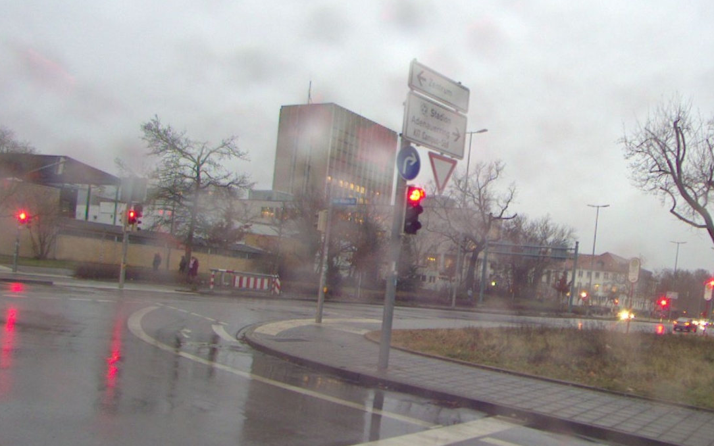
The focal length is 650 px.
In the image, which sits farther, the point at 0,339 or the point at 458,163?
the point at 458,163

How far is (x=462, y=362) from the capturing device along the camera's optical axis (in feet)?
41.5

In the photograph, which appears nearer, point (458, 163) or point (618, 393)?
point (618, 393)

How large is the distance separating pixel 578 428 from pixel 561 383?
10.6 feet

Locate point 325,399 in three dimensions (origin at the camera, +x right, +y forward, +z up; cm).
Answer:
(-42, 866, -228)

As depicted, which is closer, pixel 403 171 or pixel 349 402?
pixel 349 402

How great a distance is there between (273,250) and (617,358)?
65583 mm

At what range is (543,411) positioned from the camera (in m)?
8.74

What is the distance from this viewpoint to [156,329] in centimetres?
1459

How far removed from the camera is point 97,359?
10071 millimetres

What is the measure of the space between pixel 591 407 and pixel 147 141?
5099 cm

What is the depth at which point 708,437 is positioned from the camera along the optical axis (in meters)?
7.90

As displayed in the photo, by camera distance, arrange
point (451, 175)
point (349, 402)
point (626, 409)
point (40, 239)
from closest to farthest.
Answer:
1. point (349, 402)
2. point (626, 409)
3. point (451, 175)
4. point (40, 239)

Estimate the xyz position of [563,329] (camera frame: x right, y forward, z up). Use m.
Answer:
(6.85, 20.68, -3.35)

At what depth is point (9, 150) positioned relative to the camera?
4405 cm

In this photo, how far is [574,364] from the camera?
42.3 feet

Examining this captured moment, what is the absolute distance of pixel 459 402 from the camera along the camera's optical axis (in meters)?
9.30

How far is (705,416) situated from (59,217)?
1820 inches

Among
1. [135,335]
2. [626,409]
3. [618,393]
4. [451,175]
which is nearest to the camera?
[626,409]

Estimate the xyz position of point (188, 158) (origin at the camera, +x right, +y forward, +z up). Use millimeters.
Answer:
(-14253, 59927, 5178)

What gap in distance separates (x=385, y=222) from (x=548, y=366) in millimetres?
4637

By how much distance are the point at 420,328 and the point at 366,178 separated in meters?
7.89

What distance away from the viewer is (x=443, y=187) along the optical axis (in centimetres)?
1204
